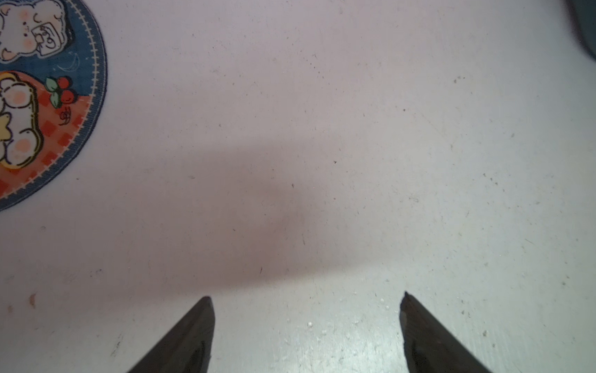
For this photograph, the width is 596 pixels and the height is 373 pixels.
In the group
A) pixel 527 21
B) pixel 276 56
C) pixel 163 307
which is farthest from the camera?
pixel 527 21

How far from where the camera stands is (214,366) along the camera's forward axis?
6.07 inches

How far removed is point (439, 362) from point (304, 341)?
110 mm

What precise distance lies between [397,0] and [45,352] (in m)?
0.349

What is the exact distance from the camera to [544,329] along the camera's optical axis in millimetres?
171

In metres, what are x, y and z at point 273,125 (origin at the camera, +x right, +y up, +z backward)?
(-0.018, 0.044, -0.176)

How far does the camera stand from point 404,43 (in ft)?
0.634

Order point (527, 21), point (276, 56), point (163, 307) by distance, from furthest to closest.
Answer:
point (527, 21) > point (276, 56) > point (163, 307)

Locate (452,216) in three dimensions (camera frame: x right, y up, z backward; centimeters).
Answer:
(11.9, -2.1, -17.7)

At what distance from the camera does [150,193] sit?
0.165 metres

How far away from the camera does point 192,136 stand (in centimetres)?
17.1

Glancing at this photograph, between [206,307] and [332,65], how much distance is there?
17.6 centimetres

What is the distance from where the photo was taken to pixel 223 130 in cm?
17.3

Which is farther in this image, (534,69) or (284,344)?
(534,69)

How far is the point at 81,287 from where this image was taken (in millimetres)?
155

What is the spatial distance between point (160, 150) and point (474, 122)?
0.246 meters

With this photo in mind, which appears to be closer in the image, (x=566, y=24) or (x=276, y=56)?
(x=276, y=56)

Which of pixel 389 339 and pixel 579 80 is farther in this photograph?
pixel 579 80

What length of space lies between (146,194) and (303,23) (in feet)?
0.566

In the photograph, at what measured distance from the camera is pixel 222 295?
0.524 ft

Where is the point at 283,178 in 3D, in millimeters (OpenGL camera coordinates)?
(-11, 6, -172)

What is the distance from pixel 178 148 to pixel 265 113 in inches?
2.65

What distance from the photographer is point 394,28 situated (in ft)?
0.638
